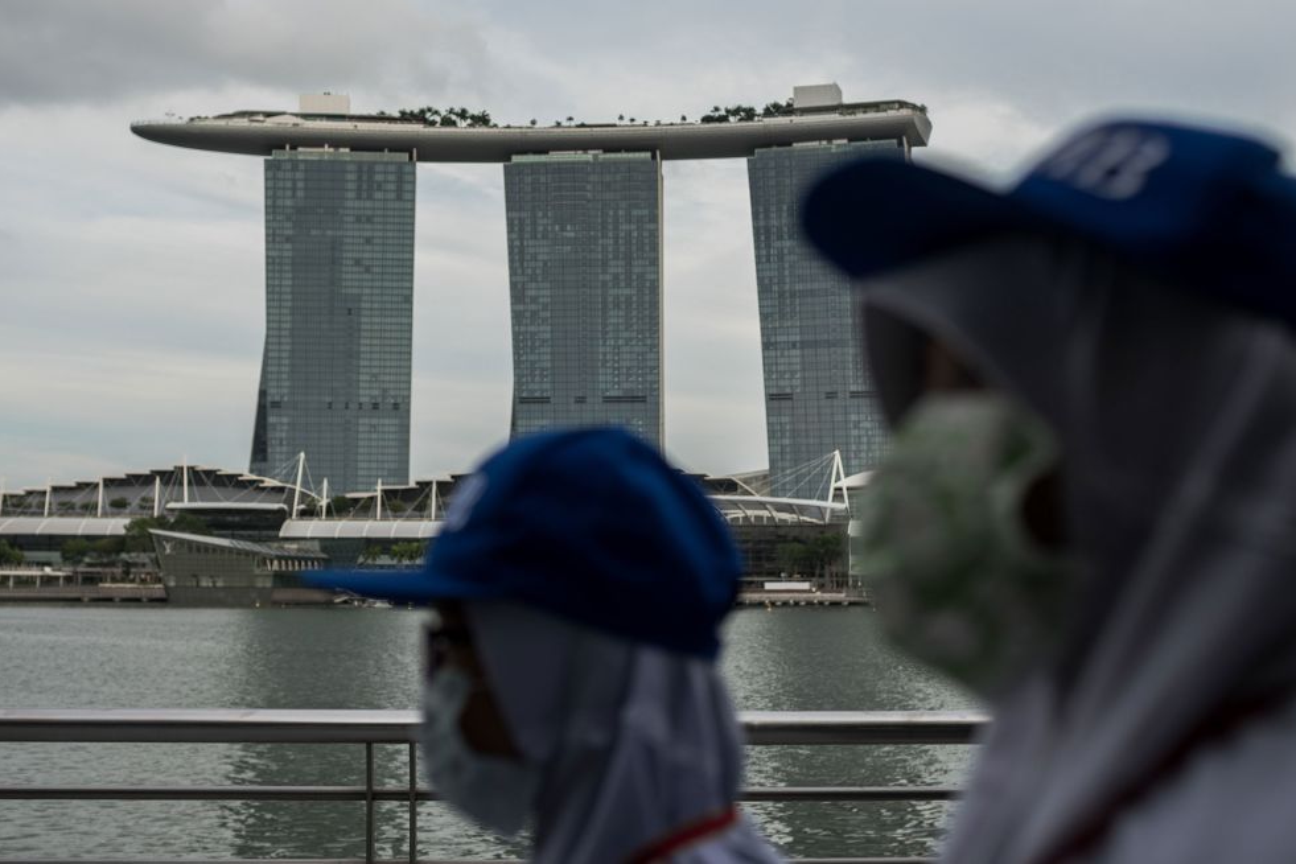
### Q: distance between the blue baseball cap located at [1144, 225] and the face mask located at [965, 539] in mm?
The distance is about 166 mm.

